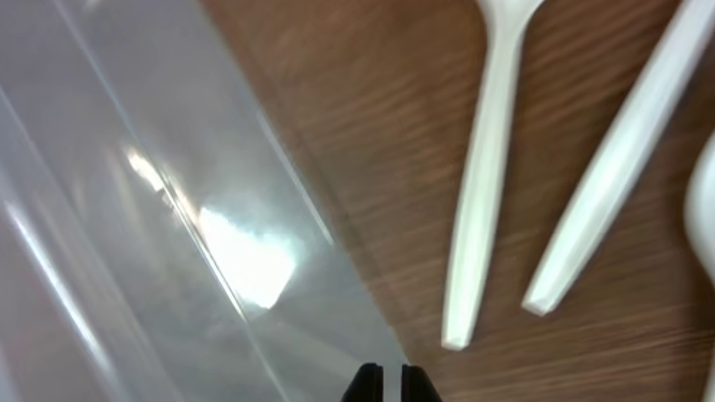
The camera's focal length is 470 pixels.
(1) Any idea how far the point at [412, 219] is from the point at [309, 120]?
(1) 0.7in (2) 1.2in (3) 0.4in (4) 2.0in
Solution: (4)
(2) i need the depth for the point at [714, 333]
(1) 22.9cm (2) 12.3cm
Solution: (2)
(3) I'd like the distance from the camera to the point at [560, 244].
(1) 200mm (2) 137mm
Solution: (2)
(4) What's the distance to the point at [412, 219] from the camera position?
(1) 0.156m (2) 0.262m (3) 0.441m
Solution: (1)
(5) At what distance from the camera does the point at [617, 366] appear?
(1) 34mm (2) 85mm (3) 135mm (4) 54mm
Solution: (3)
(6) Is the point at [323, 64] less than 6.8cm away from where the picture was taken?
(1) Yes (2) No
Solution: (2)
